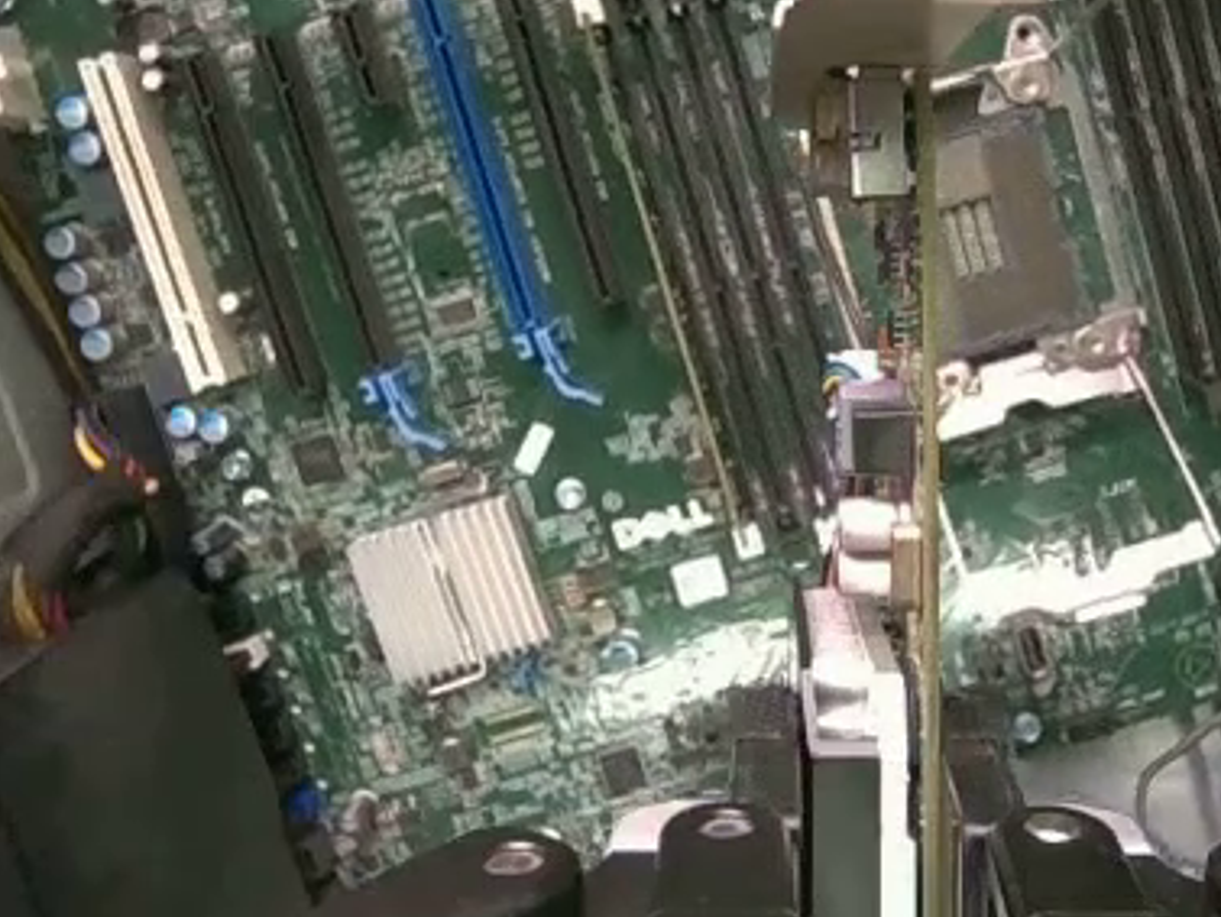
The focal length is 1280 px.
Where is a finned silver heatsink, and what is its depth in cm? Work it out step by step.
Pixel: (451, 591)
Edge pixels: (371, 619), (531, 566)
Size in the image = sqrt((531 - 371)^2 + (619 - 566)^2) = 169 px
Actual size ≈ 4.4 cm
Distance from the camera = focal length * actual size / size in the image = 1280 * 4.4 / 169 = 33.3 cm
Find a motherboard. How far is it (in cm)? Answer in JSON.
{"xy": [451, 234], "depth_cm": 33.1}
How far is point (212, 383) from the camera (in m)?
0.319
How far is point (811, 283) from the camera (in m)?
0.333
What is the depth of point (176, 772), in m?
0.284
